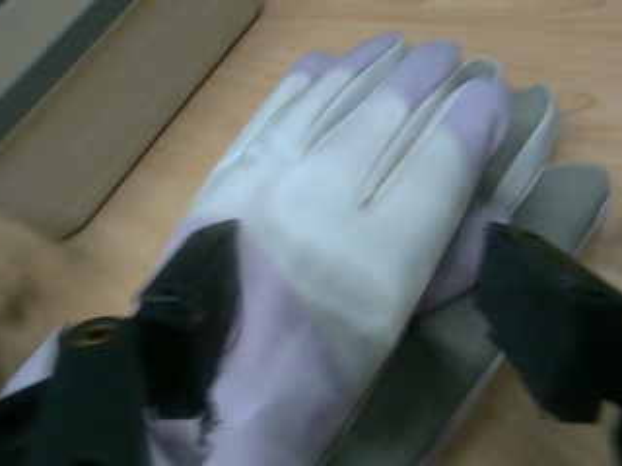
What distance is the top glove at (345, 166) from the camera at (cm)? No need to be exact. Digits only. 13
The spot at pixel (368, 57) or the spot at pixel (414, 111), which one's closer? spot at pixel (414, 111)
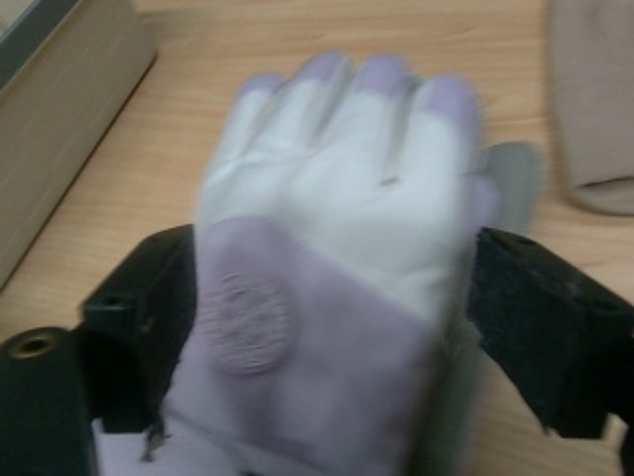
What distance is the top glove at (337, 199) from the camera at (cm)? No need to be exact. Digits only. 12
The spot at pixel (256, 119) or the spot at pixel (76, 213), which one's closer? spot at pixel (256, 119)
